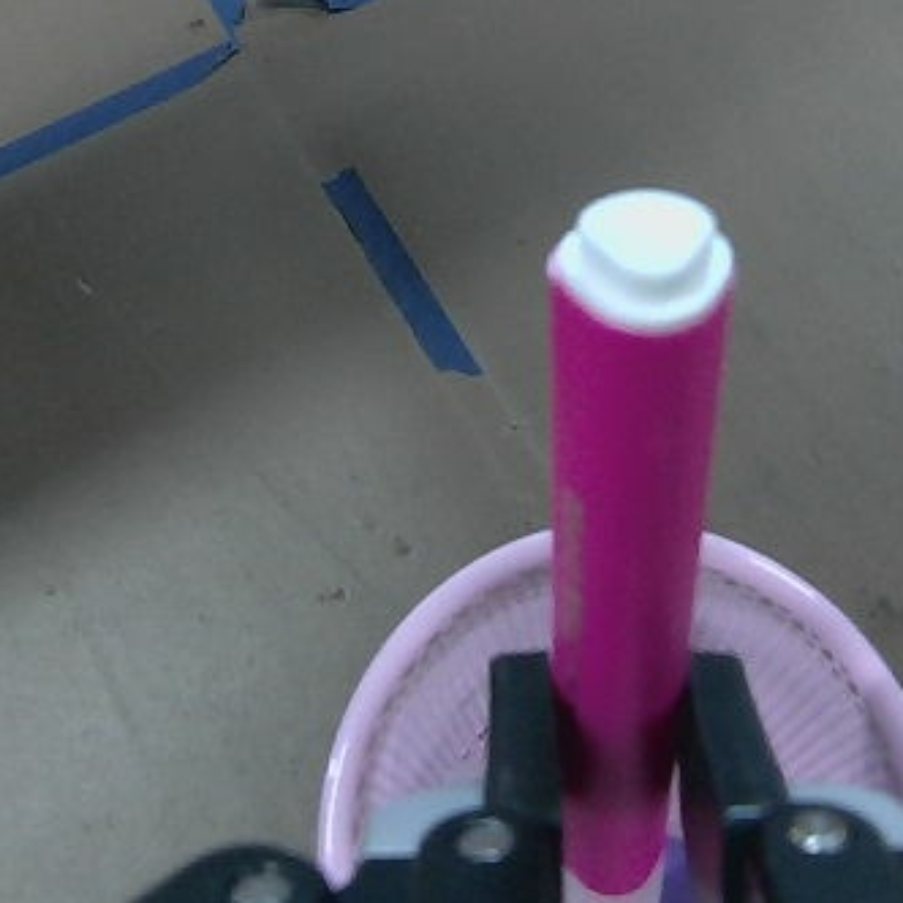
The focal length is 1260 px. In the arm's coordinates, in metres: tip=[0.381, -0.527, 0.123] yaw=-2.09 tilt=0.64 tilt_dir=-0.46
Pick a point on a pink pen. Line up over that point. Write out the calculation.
Pink pen: pixel (632, 529)
Spot straight below the gripper: (617, 745)
Error right in the image ≈ 0.002 m
Error up in the image ≈ 0.008 m
Image right, in the arm's axes = (cos(yaw), sin(yaw)) = (cos(-2.09), sin(-2.09)) = (-0.496, -0.868)
Image up, in the arm's axes = (-sin(yaw), cos(yaw)) = (0.868, -0.496)
Move = error right × image right + error up × image up = 0.002 × (-0.496, -0.868) + 0.008 × (0.868, -0.496) = (0.006, -0.006) m
Goal = tip + move = (0.381, -0.527) + (0.006, -0.006) = (0.387, -0.533) m
Length of the move = √(0.006² + (-0.006)²) = 0.008 m
Lined up already (within 0.02 m)? 0.008 < 0.02, so yes
